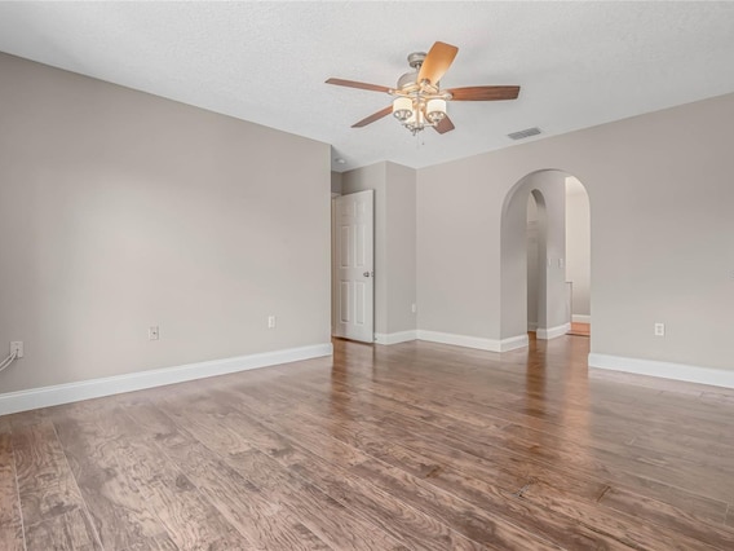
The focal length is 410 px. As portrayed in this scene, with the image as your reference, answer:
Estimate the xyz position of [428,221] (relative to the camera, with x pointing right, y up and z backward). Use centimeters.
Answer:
(88, 77, -594)

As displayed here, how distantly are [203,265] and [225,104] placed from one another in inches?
59.6

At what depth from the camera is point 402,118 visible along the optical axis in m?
2.87

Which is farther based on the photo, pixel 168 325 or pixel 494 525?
pixel 168 325

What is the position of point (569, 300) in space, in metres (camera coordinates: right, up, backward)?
(3.40, -0.42, -6.93)

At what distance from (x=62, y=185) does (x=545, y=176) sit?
5.90 metres

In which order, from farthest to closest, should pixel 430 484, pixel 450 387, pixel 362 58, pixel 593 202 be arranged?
pixel 593 202 > pixel 450 387 > pixel 362 58 > pixel 430 484

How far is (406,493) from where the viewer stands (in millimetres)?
1871

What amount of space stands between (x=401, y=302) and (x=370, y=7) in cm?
401

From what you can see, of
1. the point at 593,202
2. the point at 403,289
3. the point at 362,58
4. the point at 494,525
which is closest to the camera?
the point at 494,525

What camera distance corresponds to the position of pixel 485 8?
2.38 m

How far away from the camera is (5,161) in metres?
2.89

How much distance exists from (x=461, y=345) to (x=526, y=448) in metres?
3.18

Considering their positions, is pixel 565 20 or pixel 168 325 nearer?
pixel 565 20

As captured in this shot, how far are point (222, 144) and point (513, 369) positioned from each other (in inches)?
146

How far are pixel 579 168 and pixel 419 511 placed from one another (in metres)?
4.08

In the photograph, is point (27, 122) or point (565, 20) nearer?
point (565, 20)

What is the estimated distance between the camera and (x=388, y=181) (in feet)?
18.5

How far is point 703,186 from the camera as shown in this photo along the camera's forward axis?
147 inches

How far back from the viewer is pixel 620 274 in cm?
424

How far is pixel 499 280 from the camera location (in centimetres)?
518

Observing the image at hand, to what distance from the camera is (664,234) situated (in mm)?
3956

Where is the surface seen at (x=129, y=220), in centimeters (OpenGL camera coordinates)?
(-200, 46, -345)
